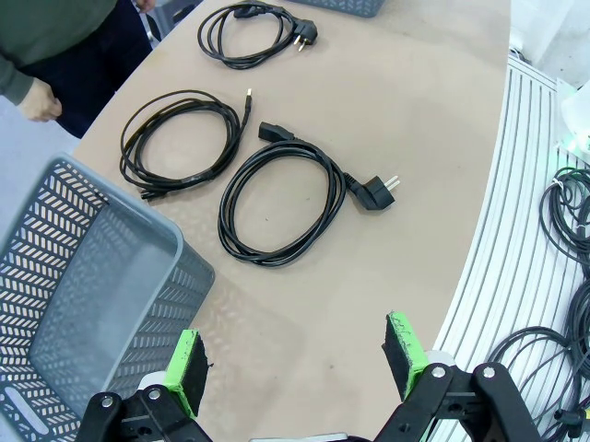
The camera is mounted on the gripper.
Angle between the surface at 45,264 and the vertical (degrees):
2
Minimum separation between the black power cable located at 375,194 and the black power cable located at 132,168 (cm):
1.6
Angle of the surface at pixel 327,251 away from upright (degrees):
90
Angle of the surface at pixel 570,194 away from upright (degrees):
77
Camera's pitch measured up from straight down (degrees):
18
